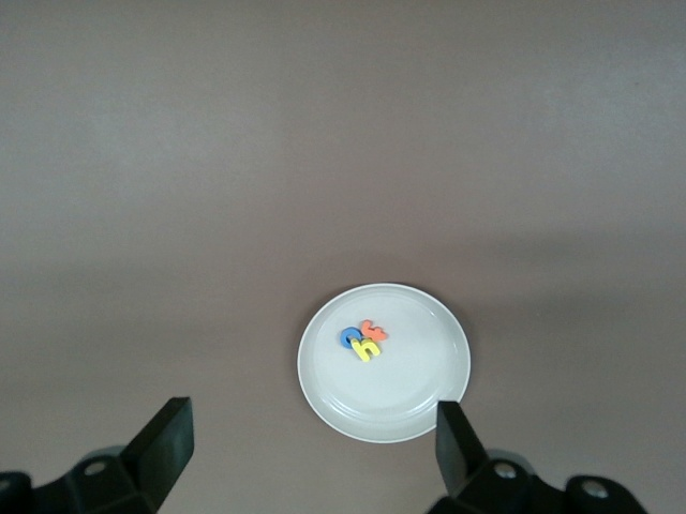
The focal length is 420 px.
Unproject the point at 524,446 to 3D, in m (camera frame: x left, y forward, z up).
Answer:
(-0.225, 0.516, -0.235)

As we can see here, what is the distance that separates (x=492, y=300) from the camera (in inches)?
18.94

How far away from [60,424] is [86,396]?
56mm

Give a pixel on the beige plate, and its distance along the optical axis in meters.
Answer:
(396,402), 0.508 meters

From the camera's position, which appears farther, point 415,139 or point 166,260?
point 166,260

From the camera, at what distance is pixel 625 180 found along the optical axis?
448 mm

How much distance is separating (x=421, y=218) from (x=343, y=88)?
0.540 feet

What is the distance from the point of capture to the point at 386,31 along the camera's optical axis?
428 mm

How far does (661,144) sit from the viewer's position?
0.44 metres

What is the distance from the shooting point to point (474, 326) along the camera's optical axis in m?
0.49

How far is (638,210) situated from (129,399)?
647 millimetres

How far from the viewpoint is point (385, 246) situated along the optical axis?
1.553 feet

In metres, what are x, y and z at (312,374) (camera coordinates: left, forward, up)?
(0.040, 0.494, -0.138)

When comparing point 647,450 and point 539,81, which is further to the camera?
point 647,450

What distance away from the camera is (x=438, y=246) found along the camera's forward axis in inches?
18.55

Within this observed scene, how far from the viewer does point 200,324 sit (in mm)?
500

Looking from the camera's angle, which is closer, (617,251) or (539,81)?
(539,81)

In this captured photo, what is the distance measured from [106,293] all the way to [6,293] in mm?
125
